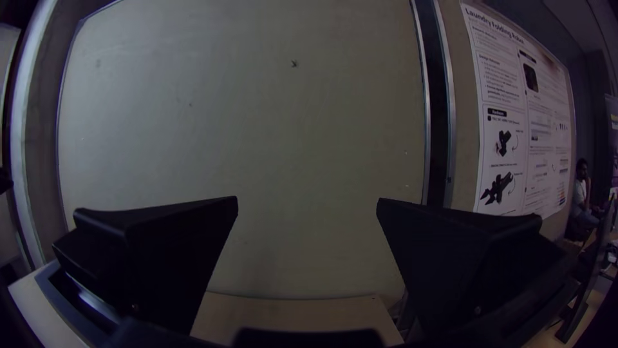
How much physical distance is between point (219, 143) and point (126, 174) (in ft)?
1.212

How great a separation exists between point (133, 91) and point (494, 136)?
119.3 centimetres

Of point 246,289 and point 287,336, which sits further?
point 246,289

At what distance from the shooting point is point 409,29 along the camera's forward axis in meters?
0.560

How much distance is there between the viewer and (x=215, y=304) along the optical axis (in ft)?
1.534

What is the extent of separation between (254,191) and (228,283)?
1.029 feet

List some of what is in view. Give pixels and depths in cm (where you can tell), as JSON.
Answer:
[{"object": "large poster", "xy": [521, 116]}, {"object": "upright panel", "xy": [257, 129], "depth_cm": 54.8}]

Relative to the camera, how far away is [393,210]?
0.089m

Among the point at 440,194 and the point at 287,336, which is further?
the point at 440,194

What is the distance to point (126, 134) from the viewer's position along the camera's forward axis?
53.2 cm

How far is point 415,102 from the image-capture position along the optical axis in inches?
22.12

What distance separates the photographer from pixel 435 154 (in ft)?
1.819

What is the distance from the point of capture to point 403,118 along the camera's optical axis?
56.1 cm

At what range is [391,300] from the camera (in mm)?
560

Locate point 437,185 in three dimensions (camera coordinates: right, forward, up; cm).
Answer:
(37.5, 55.6, -11.1)

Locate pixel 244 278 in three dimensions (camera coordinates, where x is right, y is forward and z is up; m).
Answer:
(-0.183, 0.545, -0.384)

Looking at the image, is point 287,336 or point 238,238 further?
point 238,238

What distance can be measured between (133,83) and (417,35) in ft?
3.000
